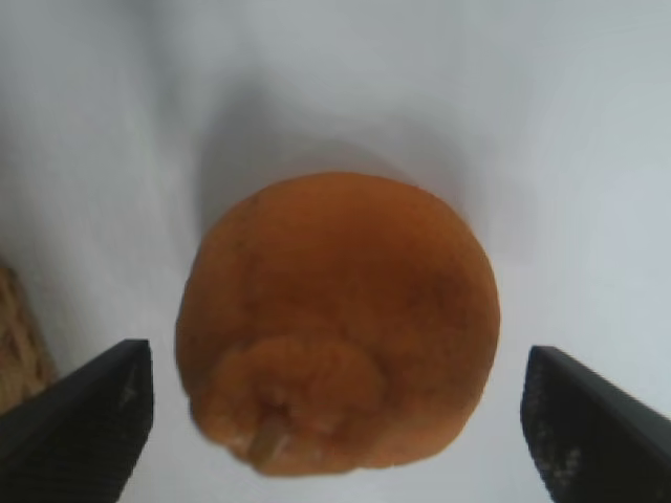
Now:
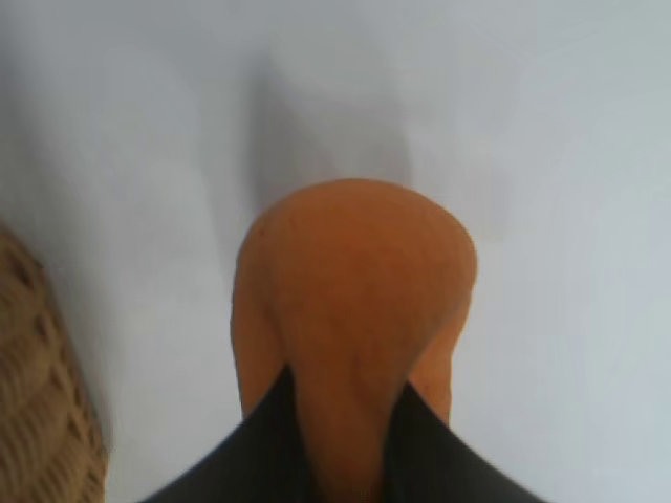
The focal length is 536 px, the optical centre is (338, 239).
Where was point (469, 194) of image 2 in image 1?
[471, 187]
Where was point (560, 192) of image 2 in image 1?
[572, 181]
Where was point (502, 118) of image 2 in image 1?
[505, 102]
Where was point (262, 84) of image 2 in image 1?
[239, 75]
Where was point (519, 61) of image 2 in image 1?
[522, 36]
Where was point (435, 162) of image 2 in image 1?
[433, 154]
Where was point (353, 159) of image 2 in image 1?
[343, 154]
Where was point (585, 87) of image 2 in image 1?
[598, 63]
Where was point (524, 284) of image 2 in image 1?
[535, 283]
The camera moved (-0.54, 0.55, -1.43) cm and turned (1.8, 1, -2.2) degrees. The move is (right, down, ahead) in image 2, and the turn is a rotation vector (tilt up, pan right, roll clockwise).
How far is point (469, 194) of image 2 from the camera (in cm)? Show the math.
Same point in image 1: (471, 187)
Lens distortion: small
With the camera's turn undone = (471, 187) rotated by (-1.8, -1, 2.2) degrees = (462, 209)
Disparity in y = 209 - 194 = 15 px
Pixels from centre = 209 - 239 = -30 px
Depth = (focal length × move down - pixels from centre × move ahead) / disparity = (536 × 0.55 - (-30) × (-1.43)) / 15 = (294.8 - 42.9) / 15 = 251.9 / 15 = 16.8 cm
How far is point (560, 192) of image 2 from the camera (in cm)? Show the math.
Same point in image 1: (572, 181)
Lens distortion: small
With the camera's turn undone = (572, 181) rotated by (-1.8, -1, 2.2) degrees = (562, 207)
Disparity in y = 207 - 192 = 15 px
Pixels from centre = 207 - 239 = -32 px
Depth = (focal length × move down - pixels from centre × move ahead) / disparity = (536 × 0.55 - (-32) × (-1.43)) / 15 = (294.8 - 45.76) / 15 = 249.04 / 15 = 16.6 cm
